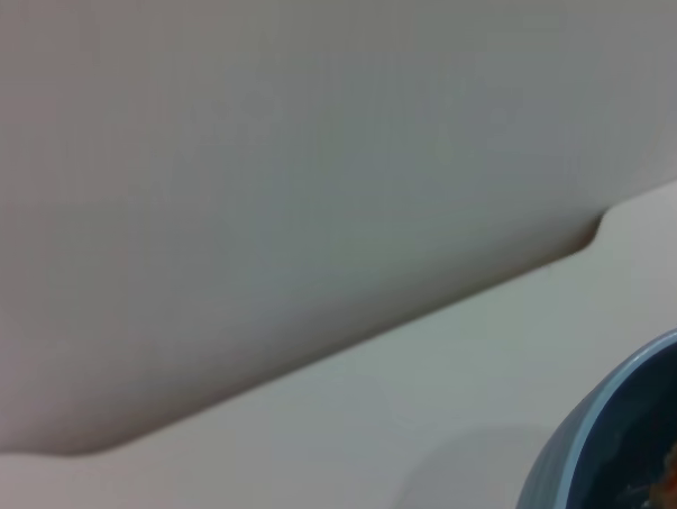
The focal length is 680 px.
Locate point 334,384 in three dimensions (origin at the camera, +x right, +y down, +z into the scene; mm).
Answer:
(-2, 66, 349)

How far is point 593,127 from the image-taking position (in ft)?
1.294

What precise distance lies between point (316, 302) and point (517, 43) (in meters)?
0.161

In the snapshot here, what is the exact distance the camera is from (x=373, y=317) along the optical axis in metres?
0.397

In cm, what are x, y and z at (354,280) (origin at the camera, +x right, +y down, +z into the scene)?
(0.8, 1.4, 36.7)

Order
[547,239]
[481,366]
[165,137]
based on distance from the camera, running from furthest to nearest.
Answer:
[547,239] > [481,366] > [165,137]

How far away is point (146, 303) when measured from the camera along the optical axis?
30.1 centimetres

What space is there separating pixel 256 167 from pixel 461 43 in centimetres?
10.6

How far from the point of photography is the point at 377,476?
1.028 ft

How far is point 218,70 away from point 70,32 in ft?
0.172

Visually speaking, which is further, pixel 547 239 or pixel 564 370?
pixel 547 239

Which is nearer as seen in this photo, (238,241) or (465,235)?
(238,241)

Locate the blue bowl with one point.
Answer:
(584, 447)

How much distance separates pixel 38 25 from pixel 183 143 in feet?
0.217

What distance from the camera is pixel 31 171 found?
0.237 m

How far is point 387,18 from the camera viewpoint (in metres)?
0.273

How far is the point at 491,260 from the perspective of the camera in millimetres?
425

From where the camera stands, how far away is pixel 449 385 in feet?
1.157
